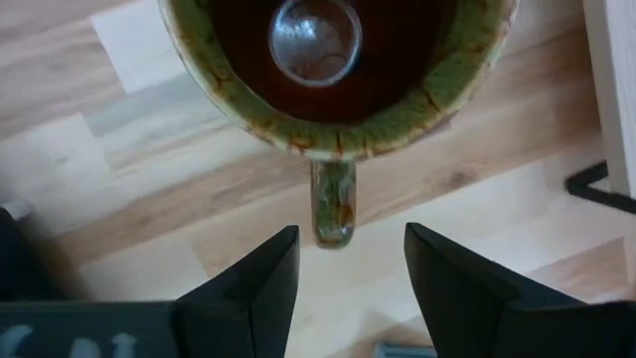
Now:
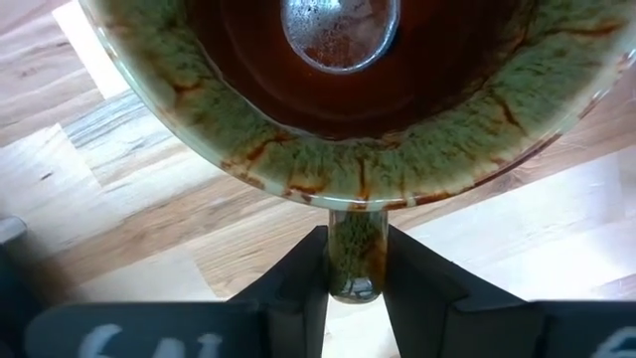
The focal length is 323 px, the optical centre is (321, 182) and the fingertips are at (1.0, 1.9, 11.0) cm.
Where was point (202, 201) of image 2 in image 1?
[206, 188]
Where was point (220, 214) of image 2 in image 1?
[222, 200]
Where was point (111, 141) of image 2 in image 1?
[127, 132]
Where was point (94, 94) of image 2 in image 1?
[117, 90]
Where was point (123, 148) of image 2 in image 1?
[137, 138]
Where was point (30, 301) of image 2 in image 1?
[33, 276]
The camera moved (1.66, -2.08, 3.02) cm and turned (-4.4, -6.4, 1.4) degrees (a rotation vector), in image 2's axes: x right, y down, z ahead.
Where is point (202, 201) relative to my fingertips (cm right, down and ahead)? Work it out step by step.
In image 1: (206, 188)
Lens distortion: small
Corrected for the turn = (206, 188) rotated by (4.4, 6.4, -1.4) degrees = (245, 166)
Shift in x = 245 − 202 = 43 px
Pixels from centre = 245 − 321 = -76 px
Depth = (focal length × move right − pixels from centre × move ahead) ÷ shift = (323 × 1.66 − (-76) × 3.02) ÷ 43 = (536.18 − (-229.52)) ÷ 43 = 765.7 ÷ 43 = 17.8 cm
Right of the camera = (x − centre x) × depth ÷ focal length = (202 − 321) × 17.8 ÷ 323 = -6.6 cm
Down from the camera = (y − centre y) × depth ÷ focal length = (201 − 182) × 17.8 ÷ 323 = 1.0 cm
Offset = (right, down, depth) − fingertips = (-6.6, 1.0, 17.8) − (1.0, 1.9, 11.0) = (-7.6, -0.9, 6.8) cm
Between the fingers? no
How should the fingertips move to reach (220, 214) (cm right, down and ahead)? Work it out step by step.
In image 1: (222, 200)
Lens distortion: small
Corrected for the turn = (222, 200) rotated by (4.4, 6.4, -1.4) degrees = (261, 177)
Shift in x = 261 − 220 = 41 px
Pixels from centre = 261 − 321 = -60 px
Depth = (focal length × move right − pixels from centre × move ahead) ÷ shift = (323 × 1.66 − (-60) × 3.02) ÷ 41 = (536.18 − (-181.2)) ÷ 41 = 717.38 ÷ 41 = 17.5 cm
Right of the camera = (x − centre x) × depth ÷ focal length = (220 − 321) × 17.5 ÷ 323 = -5.5 cm
Down from the camera = (y − centre y) × depth ÷ focal length = (214 − 182) × 17.5 ÷ 323 = 1.7 cm
Offset = (right, down, depth) − fingertips = (-5.5, 1.7, 17.5) − (1.0, 1.9, 11.0) = (-6.5, -0.2, 6.5) cm
Between the fingers? no
